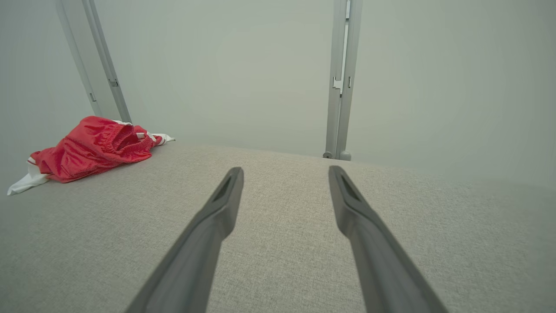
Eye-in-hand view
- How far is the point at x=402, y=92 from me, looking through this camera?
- about 644mm
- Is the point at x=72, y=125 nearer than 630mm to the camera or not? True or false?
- false
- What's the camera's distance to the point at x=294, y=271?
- about 228mm
